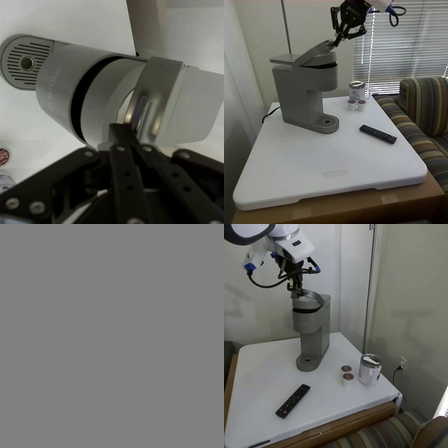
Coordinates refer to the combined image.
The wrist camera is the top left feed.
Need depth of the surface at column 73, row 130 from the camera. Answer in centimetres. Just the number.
23.8
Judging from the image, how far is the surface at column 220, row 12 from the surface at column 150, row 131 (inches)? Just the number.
24.0
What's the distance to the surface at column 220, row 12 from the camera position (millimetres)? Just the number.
655
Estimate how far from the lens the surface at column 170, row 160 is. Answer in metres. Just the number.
0.128
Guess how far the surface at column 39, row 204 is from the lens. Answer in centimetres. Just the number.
8.4
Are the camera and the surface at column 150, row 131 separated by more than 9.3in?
No
